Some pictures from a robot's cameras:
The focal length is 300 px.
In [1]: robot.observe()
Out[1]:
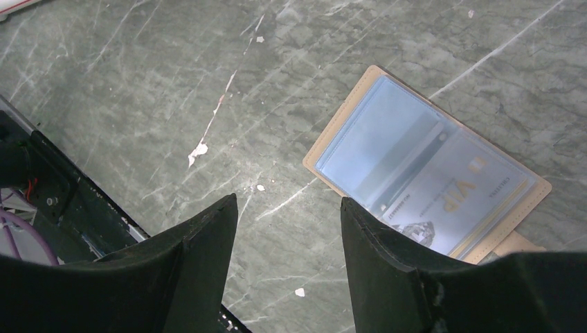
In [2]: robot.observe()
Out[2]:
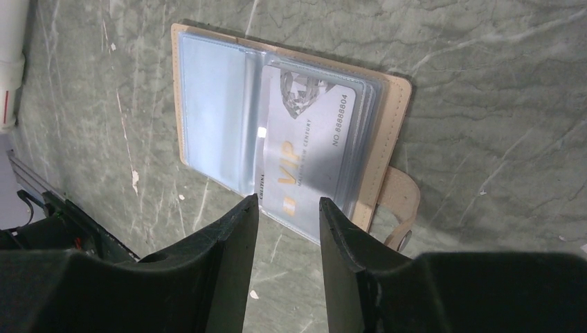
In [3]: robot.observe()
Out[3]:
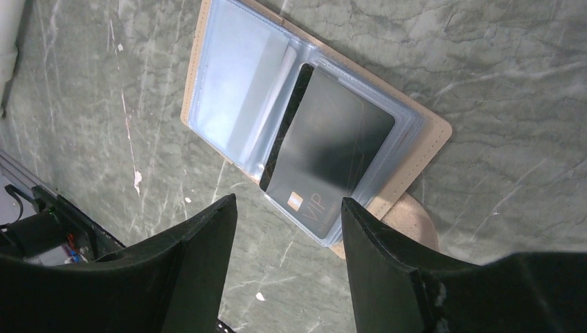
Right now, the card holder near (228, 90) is 0.085 m from the gripper tips.
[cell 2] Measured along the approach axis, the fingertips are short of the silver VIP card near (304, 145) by 0.026 m.
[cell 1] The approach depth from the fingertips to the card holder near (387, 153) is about 0.081 m.
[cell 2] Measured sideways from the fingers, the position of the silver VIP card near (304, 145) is 0.009 m right.
